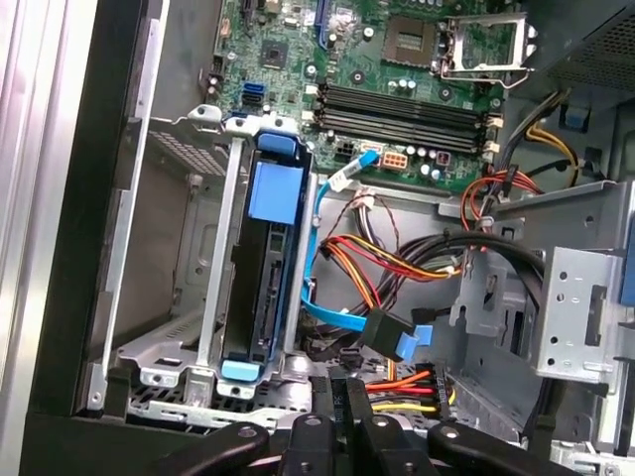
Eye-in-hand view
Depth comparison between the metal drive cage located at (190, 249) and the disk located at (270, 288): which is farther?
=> the metal drive cage
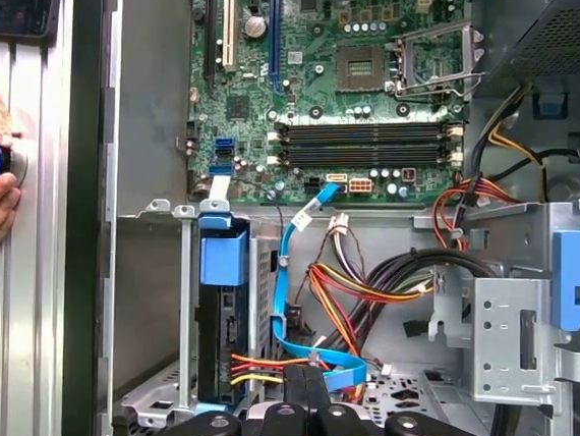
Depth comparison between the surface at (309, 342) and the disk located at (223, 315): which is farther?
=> the surface at (309, 342)
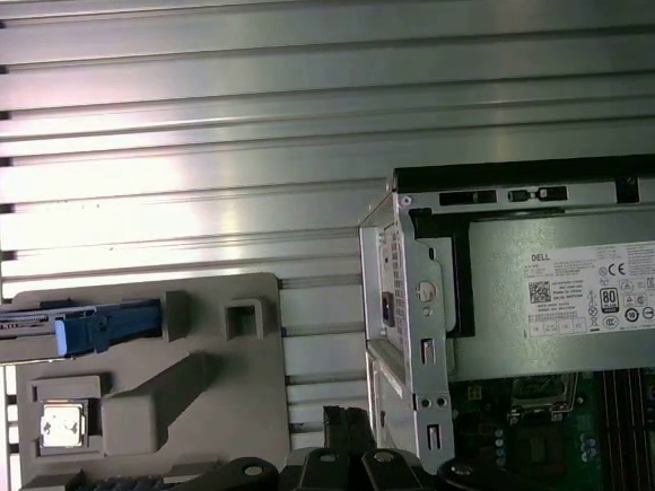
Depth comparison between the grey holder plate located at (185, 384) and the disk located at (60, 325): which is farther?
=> the grey holder plate
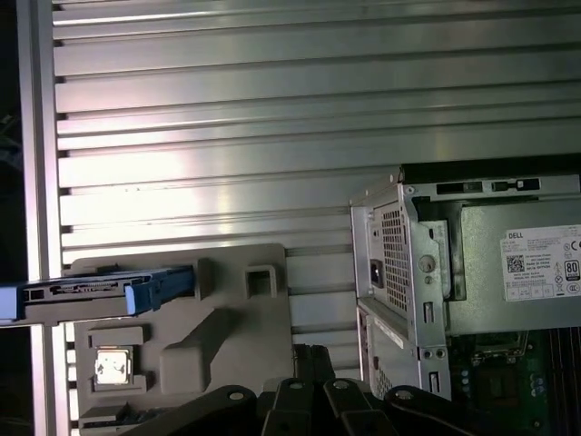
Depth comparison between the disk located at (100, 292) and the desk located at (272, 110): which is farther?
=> the desk
